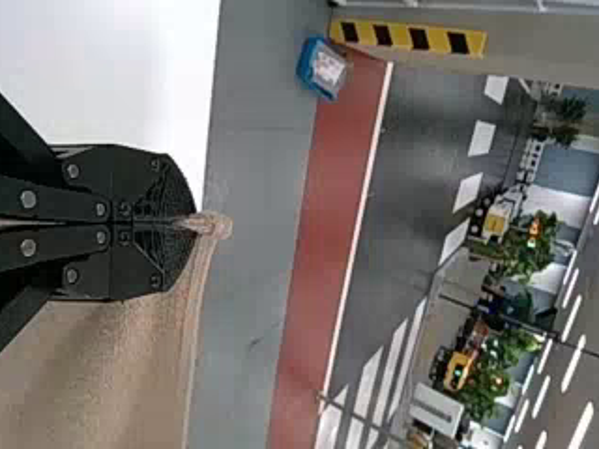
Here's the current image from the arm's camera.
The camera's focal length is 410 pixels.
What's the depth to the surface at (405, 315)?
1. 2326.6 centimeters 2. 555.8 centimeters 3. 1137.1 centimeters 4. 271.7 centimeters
2
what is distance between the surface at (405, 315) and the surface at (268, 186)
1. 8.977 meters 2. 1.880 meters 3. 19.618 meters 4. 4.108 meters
4
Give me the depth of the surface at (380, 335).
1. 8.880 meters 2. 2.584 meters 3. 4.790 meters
3
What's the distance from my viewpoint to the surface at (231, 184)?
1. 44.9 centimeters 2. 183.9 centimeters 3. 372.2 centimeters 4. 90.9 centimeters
2
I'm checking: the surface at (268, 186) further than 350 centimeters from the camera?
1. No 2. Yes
1
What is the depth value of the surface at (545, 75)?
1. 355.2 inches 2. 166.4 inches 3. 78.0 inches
3
